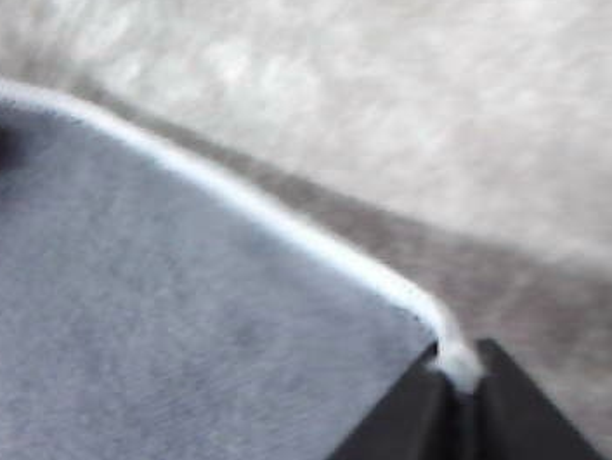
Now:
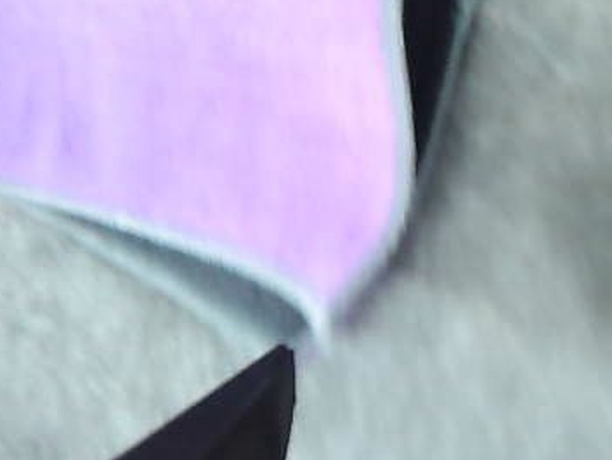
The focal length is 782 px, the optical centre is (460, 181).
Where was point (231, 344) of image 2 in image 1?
out of view
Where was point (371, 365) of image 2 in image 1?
out of view
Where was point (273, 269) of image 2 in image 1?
out of view
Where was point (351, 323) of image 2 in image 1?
out of view
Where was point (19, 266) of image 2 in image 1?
out of view
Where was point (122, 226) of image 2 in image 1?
out of view
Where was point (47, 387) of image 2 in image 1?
out of view
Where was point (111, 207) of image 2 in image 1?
out of view
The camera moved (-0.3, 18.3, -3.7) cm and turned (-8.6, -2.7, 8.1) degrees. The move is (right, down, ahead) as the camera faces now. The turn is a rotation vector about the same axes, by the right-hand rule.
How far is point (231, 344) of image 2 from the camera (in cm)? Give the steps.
Same point in image 1: out of view, so can't triangulate
Depth by eye ≈ 23.4 cm
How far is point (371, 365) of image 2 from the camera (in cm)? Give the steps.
Same point in image 1: out of view, so can't triangulate
Depth by eye ≈ 20.0 cm
